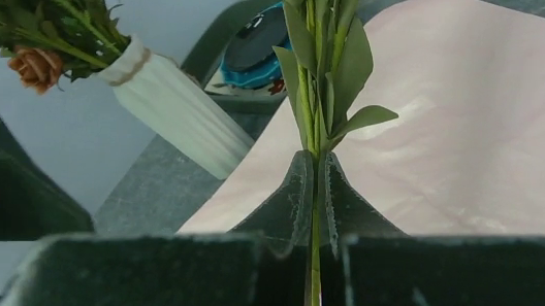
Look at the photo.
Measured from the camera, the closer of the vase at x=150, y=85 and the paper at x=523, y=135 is the paper.
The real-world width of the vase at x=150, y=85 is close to 8.0 cm.
